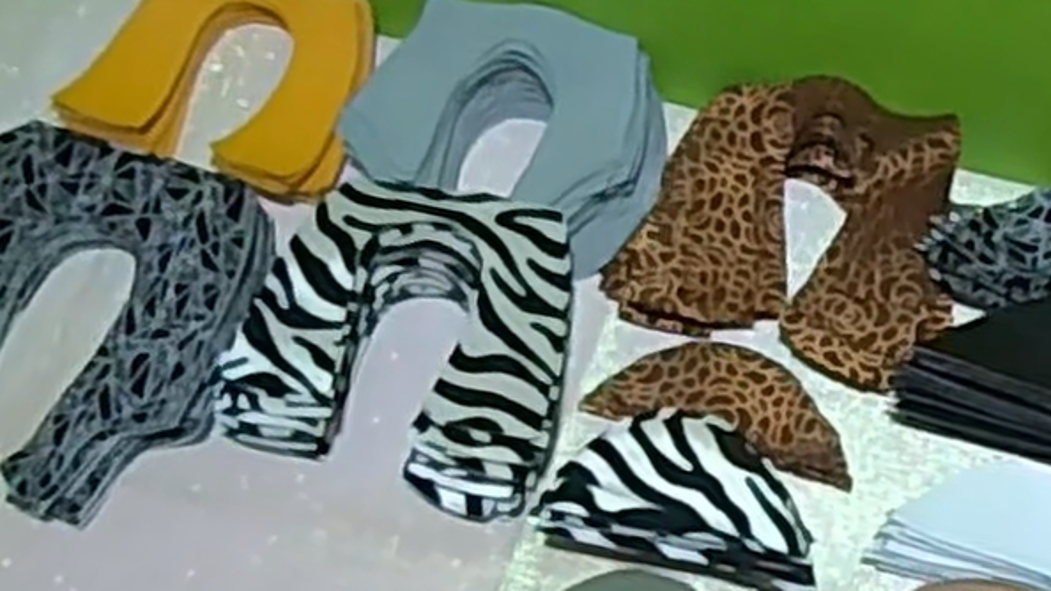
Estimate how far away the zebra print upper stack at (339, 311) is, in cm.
63.3
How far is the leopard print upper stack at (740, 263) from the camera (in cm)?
64.1
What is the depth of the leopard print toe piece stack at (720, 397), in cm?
62.4
